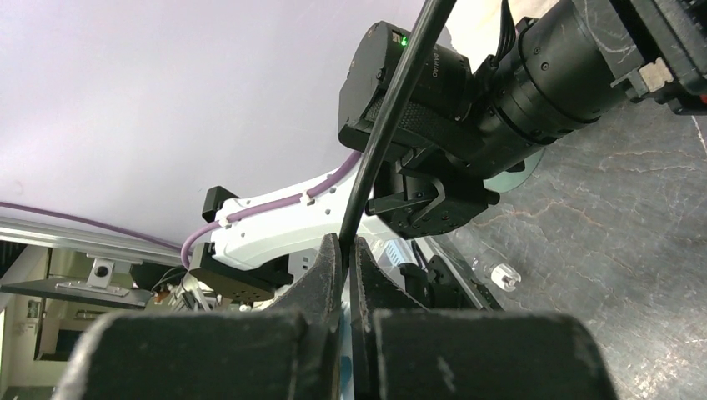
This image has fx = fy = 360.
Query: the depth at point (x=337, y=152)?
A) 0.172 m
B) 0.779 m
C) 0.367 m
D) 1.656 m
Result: B
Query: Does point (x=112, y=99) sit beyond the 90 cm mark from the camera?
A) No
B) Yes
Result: A
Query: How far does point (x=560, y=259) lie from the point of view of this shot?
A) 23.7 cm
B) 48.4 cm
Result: B
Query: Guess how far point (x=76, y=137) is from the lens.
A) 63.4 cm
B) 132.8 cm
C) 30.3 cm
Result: A
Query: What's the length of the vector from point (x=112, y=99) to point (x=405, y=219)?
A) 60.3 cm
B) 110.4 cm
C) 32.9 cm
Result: A
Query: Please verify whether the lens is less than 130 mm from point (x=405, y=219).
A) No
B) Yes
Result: A
